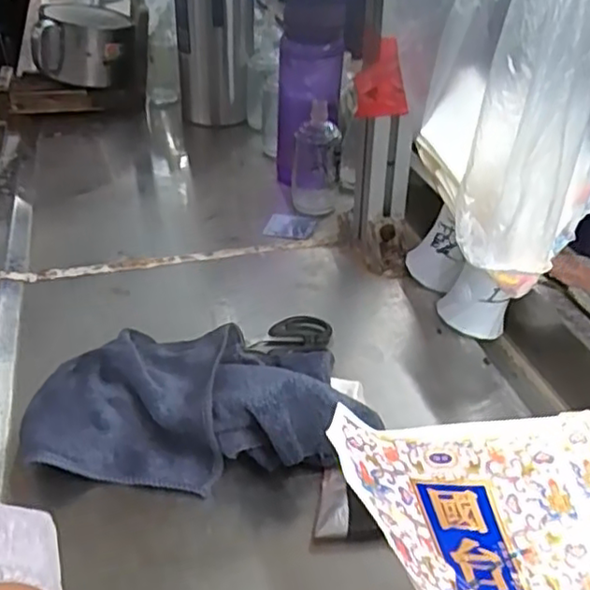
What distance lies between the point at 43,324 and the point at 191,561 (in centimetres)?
33.6

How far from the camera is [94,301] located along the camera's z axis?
646 mm

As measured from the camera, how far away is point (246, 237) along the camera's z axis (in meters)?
0.702

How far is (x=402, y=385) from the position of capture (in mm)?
527

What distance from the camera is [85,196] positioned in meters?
0.806

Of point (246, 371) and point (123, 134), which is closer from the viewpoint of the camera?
point (246, 371)

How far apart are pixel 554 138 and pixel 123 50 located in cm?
79.7

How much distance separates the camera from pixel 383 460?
35.1 cm

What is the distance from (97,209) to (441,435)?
0.550 meters

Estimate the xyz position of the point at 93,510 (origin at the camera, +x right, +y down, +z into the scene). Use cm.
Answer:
(-13.0, 13.8, 41.9)

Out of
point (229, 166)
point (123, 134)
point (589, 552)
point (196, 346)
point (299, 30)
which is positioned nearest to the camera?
point (589, 552)

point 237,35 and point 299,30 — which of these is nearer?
point 299,30

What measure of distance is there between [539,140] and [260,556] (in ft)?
0.916

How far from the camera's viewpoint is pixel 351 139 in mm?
825

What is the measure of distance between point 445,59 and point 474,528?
0.243 meters

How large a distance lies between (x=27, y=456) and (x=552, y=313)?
1.488ft

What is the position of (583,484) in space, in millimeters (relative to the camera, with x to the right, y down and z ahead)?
(159, 105, 365)

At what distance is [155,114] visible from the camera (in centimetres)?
101.7

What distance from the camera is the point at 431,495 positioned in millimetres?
346

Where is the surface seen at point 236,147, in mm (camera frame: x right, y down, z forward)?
(-79, -199, 876)

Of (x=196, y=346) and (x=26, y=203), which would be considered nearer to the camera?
(x=196, y=346)

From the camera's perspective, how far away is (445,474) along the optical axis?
1.179ft

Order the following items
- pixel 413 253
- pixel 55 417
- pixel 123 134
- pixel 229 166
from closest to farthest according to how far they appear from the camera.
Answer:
pixel 55 417 < pixel 413 253 < pixel 229 166 < pixel 123 134
